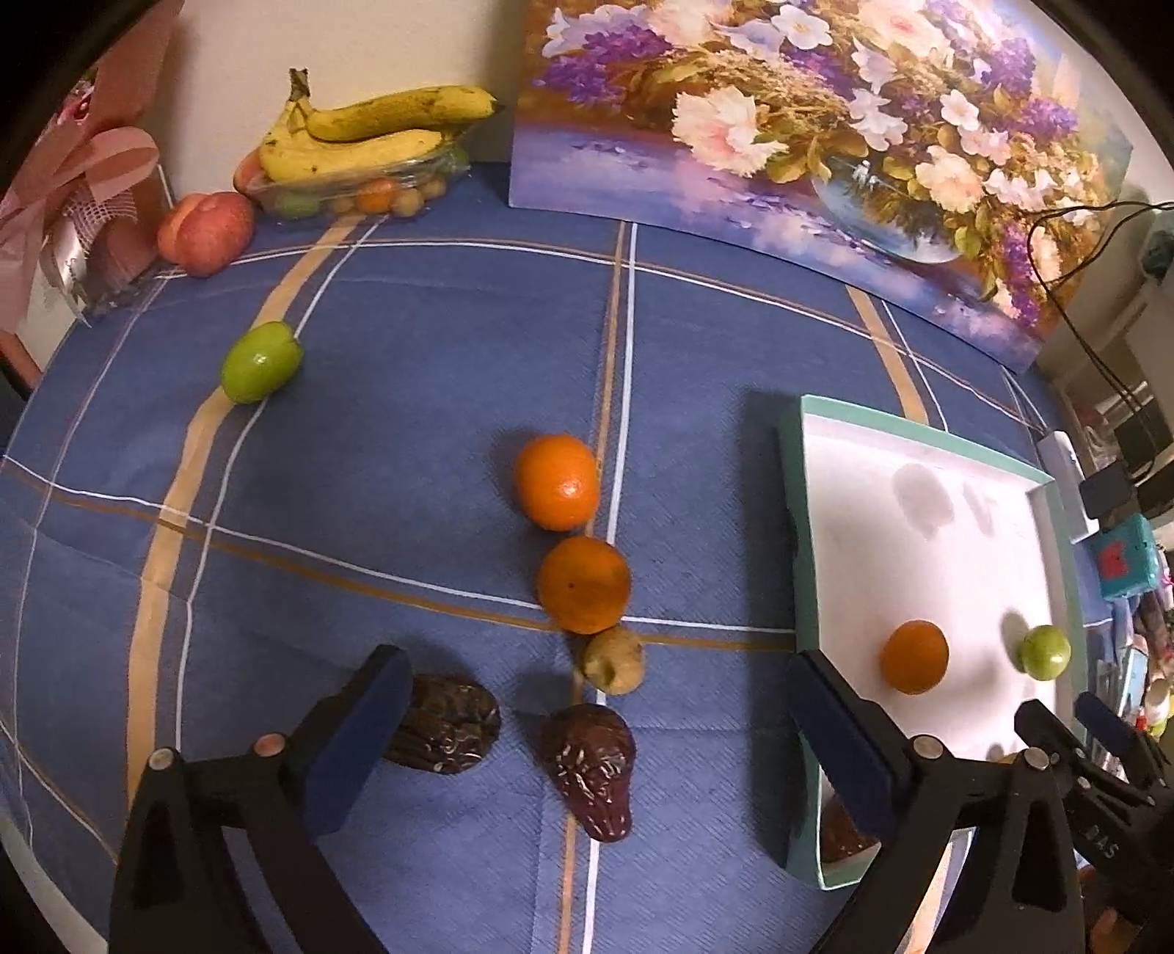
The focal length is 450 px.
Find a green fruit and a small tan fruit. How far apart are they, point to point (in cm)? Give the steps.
Green fruit: pixel (262, 363), depth: about 17.8 cm
Small tan fruit: pixel (614, 657), depth: about 15.8 cm
Difference in the image plane: about 22.3 cm
Depth difference = 17.8 - 15.8 = 2.0 cm
Total distance = sqrt(difference in the image plane^2 + depth difference^2) = sqrt(22.3^2 + 2.0^2) = 22.4 cm
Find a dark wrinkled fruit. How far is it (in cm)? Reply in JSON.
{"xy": [590, 777], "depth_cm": 13.3}
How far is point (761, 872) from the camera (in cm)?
14.3
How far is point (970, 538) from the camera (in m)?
0.222
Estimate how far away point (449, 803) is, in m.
0.143
